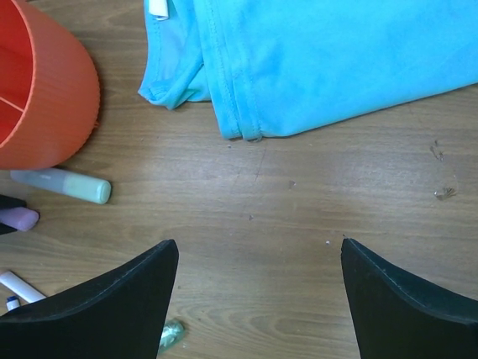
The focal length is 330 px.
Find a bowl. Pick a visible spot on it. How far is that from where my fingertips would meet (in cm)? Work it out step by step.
Where the fingertips would meet: pixel (257, 247), depth ≈ 14.9 cm
Bowl: pixel (42, 92), depth ≈ 24.7 cm
Forward = object depth - fingertip depth = 24.7 - 14.9 = 9.8 cm
Right of the fingertips ≈ -16.7 cm
Down from the fingertips ≈ -10.3 cm
Total distance = √(forward² + right² + down²) = √(9.8² + (-16.7)² + (-10.3)²) = 21.9 cm
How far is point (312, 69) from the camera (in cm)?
27.0
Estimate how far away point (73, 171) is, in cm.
33.9
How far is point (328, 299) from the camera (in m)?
0.284
